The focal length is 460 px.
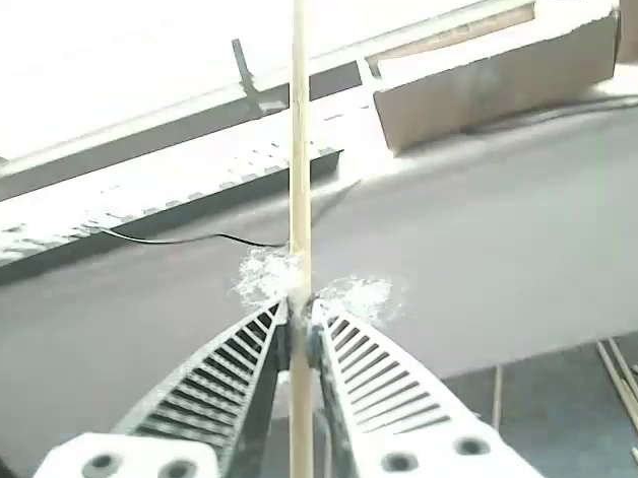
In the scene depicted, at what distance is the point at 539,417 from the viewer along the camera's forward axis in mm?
510

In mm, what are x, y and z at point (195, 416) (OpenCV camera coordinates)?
(-24, 34, 90)

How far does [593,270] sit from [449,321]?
0.18 meters

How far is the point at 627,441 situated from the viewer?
459 mm

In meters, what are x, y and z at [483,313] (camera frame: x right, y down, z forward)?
(0.197, 0.089, 0.560)

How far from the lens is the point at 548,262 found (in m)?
0.54

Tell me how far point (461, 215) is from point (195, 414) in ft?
1.47

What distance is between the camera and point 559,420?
0.50 meters

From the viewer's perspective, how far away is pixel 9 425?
55.7 centimetres

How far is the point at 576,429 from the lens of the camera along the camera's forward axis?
0.49 meters

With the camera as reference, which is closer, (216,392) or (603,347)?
(216,392)

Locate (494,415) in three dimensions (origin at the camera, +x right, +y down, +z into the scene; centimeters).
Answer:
(19.7, 19.9, 52.8)

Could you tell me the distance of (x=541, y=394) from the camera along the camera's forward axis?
1.766 ft

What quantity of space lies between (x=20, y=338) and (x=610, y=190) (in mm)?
655

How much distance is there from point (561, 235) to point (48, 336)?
1.890ft

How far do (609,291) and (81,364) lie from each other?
62.6 centimetres

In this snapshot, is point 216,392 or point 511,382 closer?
point 216,392

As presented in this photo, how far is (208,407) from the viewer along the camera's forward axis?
92 mm

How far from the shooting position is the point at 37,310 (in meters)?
0.48

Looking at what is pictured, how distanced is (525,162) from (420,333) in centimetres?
22.9

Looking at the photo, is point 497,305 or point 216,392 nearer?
point 216,392
